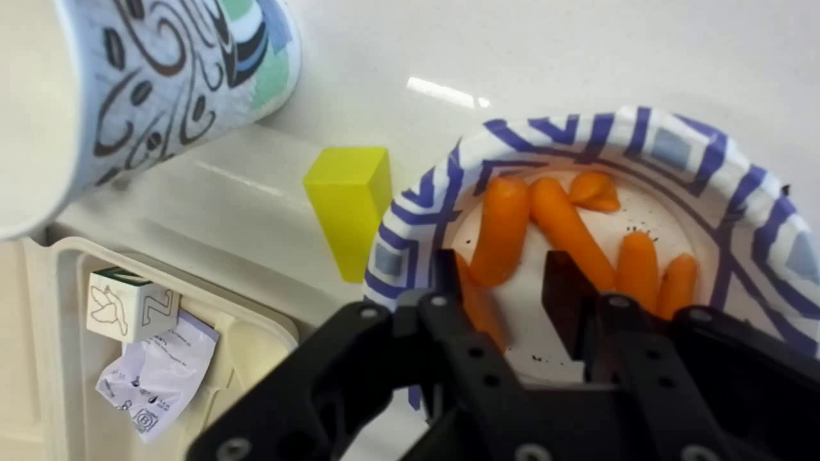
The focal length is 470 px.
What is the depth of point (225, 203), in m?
0.233
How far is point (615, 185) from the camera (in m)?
0.176
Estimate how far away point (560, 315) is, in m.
0.154
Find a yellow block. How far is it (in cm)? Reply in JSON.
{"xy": [348, 212], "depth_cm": 19.1}
